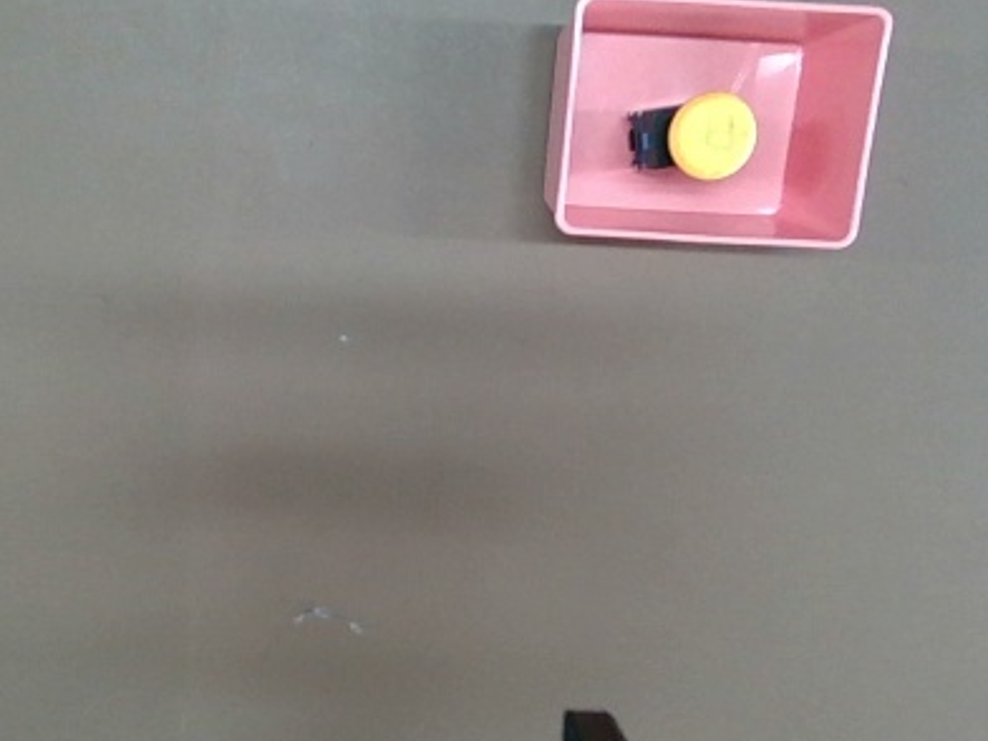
Input: Suppose you stand behind the camera facing the same way. Which shoulder, left or right, is the pink bin located at [805, 61] farther from? Return JSON.
Output: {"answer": "left"}
Input: Moving sideways, through which edge could the pink bin located at [805, 61] leave the frame only after the longer trip: right or left? Return JSON.
Output: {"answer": "left"}
Input: If someone looks at this photo as it is, which side, left or right, should they search for the yellow button located at [709, 134]? Return JSON.
Output: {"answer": "right"}
